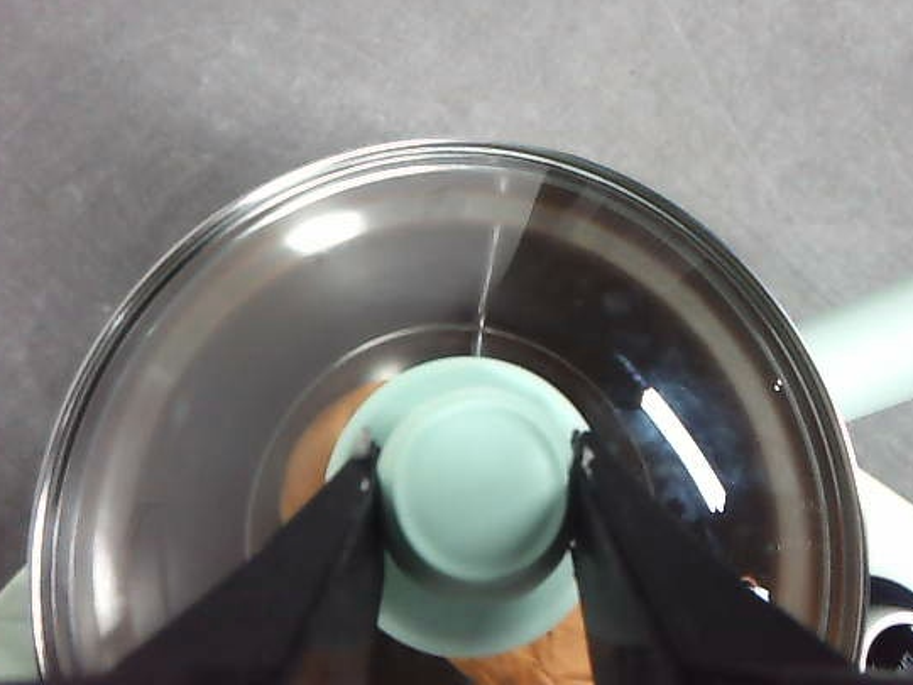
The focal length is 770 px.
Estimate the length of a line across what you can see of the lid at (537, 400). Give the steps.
True span ≈ 15.6 cm
Edge pixels: (63, 412), (823, 393)
Span in the image = √((823 - 63)² + (412 - 393)²) = 760 px
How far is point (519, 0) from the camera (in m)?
0.384
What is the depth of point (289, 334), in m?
0.178
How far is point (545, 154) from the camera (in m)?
0.183
